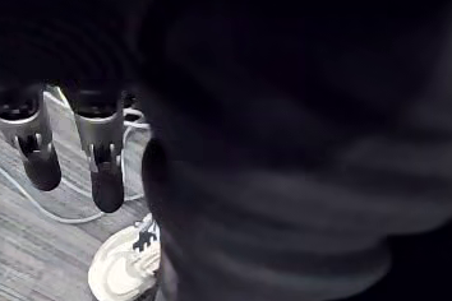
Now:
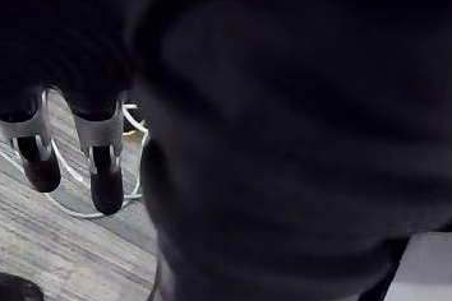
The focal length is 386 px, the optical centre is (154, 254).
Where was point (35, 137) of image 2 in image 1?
on the gripper
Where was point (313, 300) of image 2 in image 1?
on the gripper
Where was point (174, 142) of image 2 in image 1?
on the gripper
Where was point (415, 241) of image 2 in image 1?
hidden
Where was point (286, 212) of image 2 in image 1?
on the gripper
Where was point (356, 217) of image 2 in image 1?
on the gripper
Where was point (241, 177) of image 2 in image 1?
on the gripper
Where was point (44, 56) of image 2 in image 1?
on the gripper
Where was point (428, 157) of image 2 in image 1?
on the gripper
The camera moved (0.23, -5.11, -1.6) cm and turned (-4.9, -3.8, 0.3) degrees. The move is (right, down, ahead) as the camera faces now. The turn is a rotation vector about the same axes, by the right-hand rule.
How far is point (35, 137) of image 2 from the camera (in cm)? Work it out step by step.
Match in image 1: it moves with the camera, so can't triangulate
Depth ~ 16.3 cm
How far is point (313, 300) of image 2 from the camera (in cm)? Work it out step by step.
Match in image 1: it moves with the camera, so can't triangulate
Depth ~ 8.2 cm
